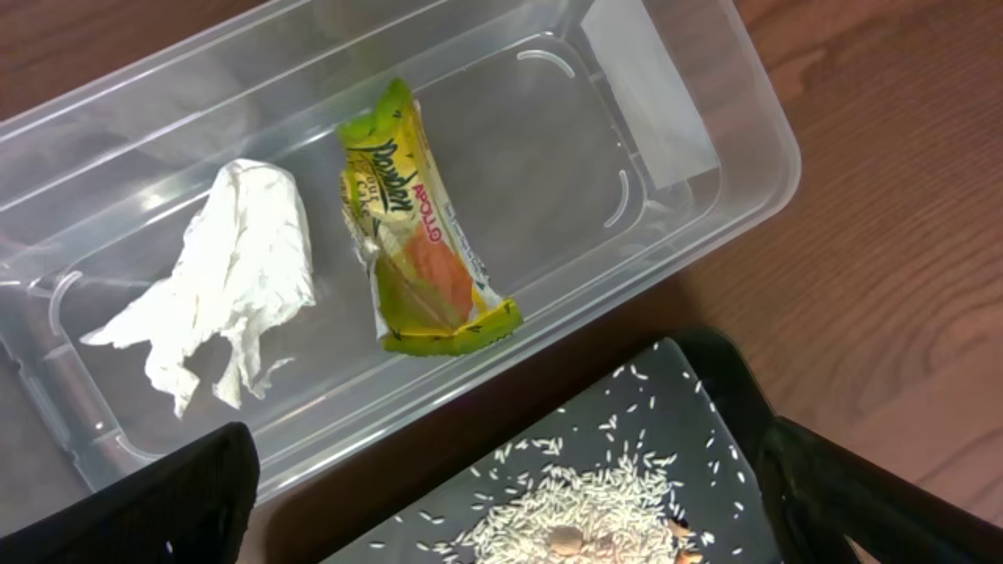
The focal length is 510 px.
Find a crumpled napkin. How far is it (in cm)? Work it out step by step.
Position in the image: (235, 290)
Edge pixels: (155, 388), (303, 208)
Apparent size = sqrt((303 - 155)**2 + (388 - 208)**2) = 233 px
Actual size ~ 10.3 cm
Distance = focal length * actual size / apparent size = 510 * 10.3 / 233 = 22.5 cm
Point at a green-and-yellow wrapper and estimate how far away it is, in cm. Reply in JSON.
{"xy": [411, 227], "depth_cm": 20.5}
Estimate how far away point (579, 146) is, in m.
0.269
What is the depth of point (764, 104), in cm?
17.6
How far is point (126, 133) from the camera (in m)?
0.212
